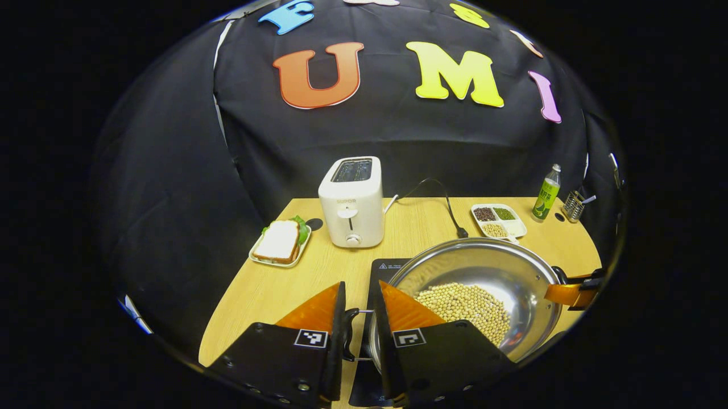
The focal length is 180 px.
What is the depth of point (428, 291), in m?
0.205
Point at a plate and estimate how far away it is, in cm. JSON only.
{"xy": [283, 265], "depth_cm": 32.9}
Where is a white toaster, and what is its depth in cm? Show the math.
Position in the image: (352, 201)
Edge pixels: (321, 205), (382, 201)
Apparent size = √((382 − 321)² + (205 − 201)²) = 61 px
Physical size ≈ 11.3 cm
Depth = focal length × physical size / apparent size = 180 × 11.3 / 61 = 33.3 cm
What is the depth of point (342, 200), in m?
0.319
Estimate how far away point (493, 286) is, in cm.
19.3
